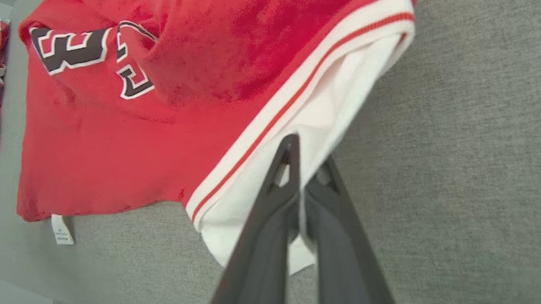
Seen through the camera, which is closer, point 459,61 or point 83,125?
point 459,61

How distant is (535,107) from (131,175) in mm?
250

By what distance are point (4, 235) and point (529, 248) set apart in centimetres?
57.0

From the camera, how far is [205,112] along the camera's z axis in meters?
0.205

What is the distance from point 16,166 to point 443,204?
491mm

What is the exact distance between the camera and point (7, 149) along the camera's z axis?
0.465 m

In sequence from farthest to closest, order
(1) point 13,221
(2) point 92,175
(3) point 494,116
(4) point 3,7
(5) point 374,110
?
(4) point 3,7 > (1) point 13,221 > (2) point 92,175 > (5) point 374,110 > (3) point 494,116

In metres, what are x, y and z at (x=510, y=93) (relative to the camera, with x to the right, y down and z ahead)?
(0.095, -0.023, 0.124)

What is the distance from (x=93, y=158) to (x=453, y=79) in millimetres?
276

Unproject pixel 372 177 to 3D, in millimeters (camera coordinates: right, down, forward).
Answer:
(48, 12, 158)

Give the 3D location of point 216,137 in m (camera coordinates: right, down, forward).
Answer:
(-0.032, -0.009, 0.200)

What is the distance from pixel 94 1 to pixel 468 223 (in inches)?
11.83

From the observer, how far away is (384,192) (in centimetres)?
15.5

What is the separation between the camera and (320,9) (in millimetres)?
136

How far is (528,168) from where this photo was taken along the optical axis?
121 millimetres

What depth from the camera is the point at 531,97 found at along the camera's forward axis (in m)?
0.120

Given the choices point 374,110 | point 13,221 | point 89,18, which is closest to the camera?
point 374,110

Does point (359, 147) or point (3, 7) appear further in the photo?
point (3, 7)

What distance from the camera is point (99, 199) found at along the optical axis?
28.8 centimetres

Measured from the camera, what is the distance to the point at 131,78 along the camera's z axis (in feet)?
0.743

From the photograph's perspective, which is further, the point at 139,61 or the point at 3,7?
the point at 3,7

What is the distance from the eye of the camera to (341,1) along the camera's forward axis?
130 millimetres

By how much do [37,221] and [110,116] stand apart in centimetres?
17.6
